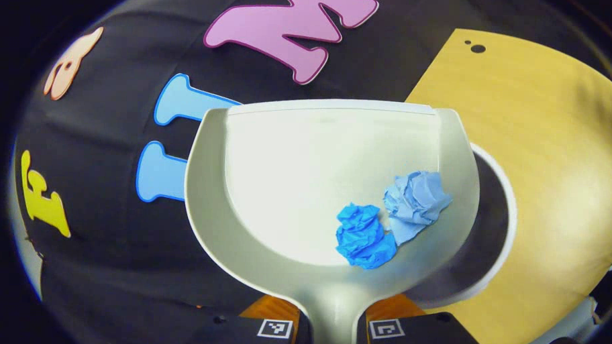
Quick one: how much further out is the pale plastic dustpan at x=277, y=172 than the surface at x=247, y=263 in centimeters? Answer in JSON.
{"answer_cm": 3.1}
depth from camera for the surface at x=271, y=149
(Unit: centimeters) Answer in JSON.
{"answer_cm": 14.5}
Of the surface at x=220, y=257 and the surface at x=429, y=124, which lies nearer to the camera? Answer in JSON.
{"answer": "surface at x=220, y=257"}
Which is closer to the camera if you compare the surface at x=290, y=266 and the surface at x=235, y=169? Answer in JSON.
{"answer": "surface at x=290, y=266"}
distance from the pale plastic dustpan at x=277, y=172 to the surface at x=235, y=169 in centimeters? Answer in JSON.
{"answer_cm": 3.1}
What's the range from the camera to the surface at x=282, y=138 in centimeters? Answer in JSON.
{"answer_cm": 14.6}
